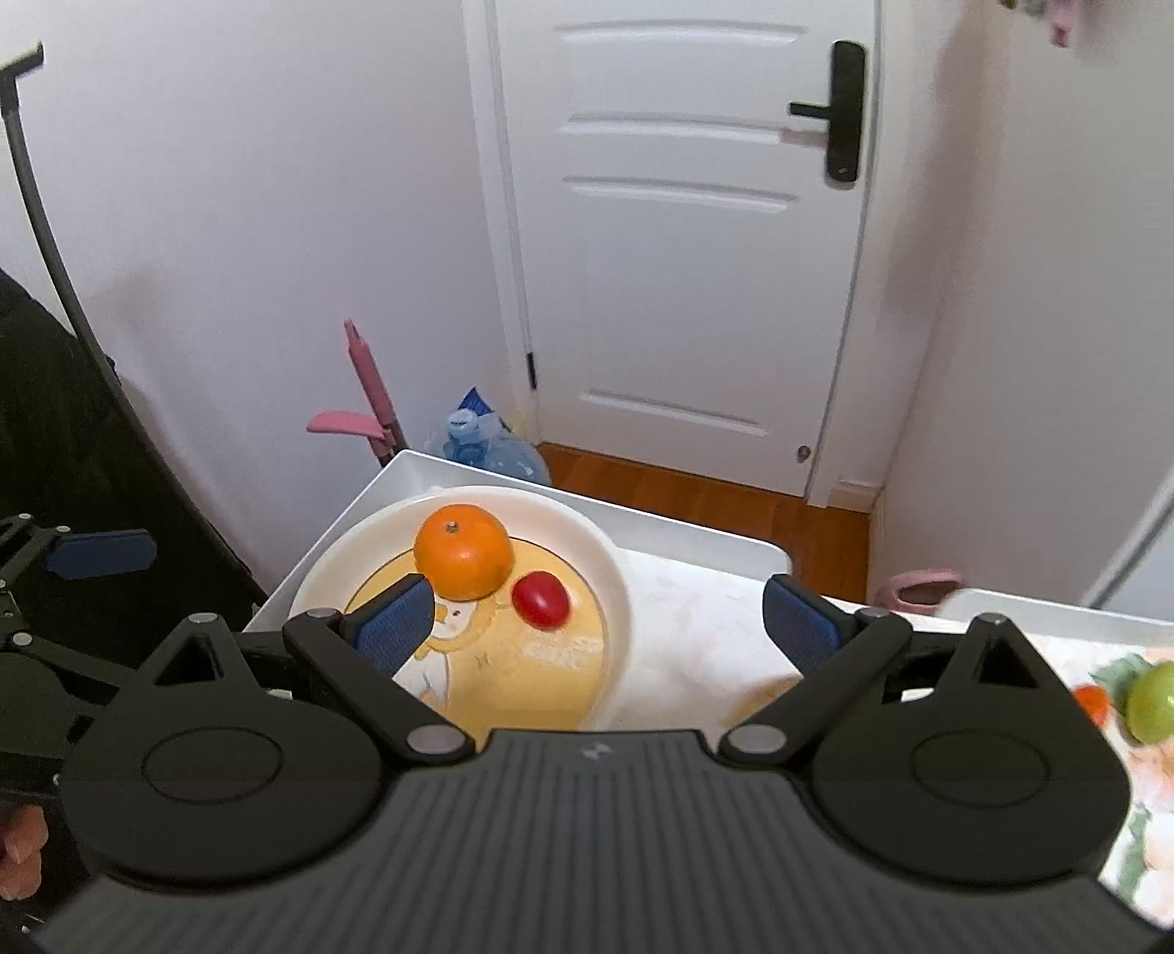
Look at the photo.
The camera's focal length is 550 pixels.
Prompt: Let me know the depth of the white tray at (x=353, y=507).
Response: 13.4 inches

Prompt: How far off is the small red fruit at (x=541, y=600) from whoever took this picture?
Response: 11.6 inches

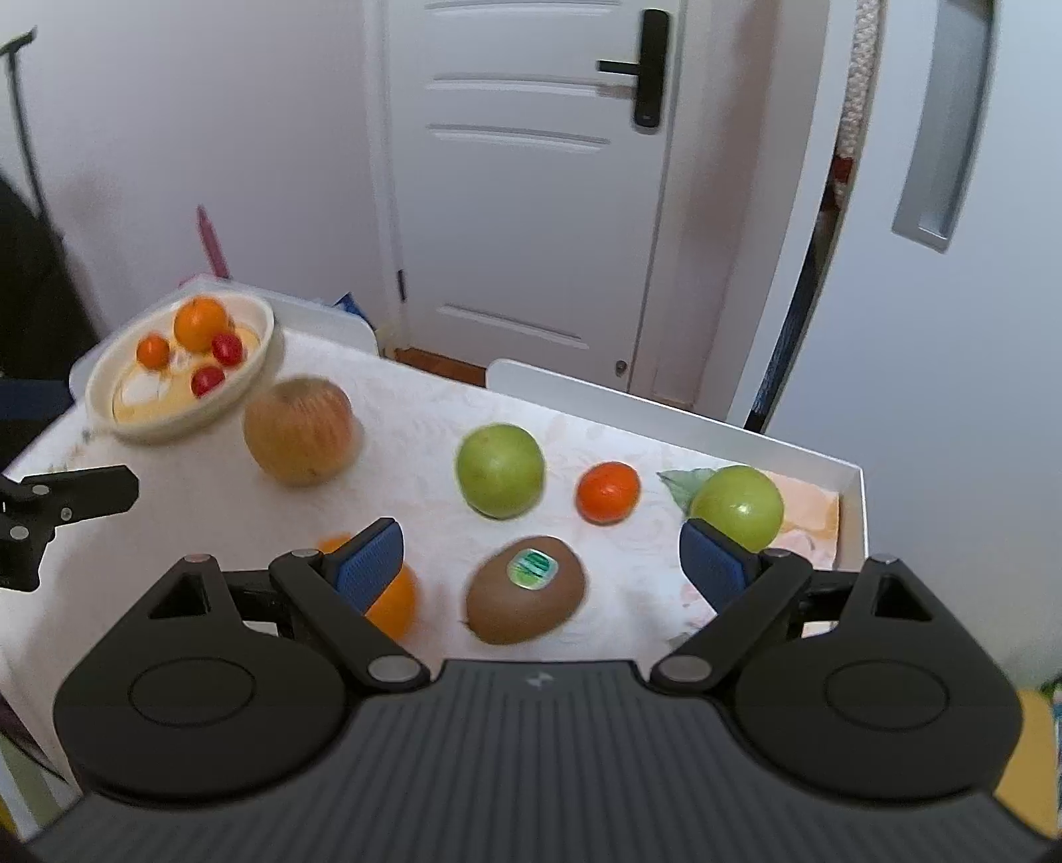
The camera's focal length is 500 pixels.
Prompt: Let me know the depth of the sticker at (x=533, y=567).
Response: 9.1 inches

Prompt: How far off is the small orange fruit at (x=608, y=492) from whoever took this picture?
Response: 11.0 inches

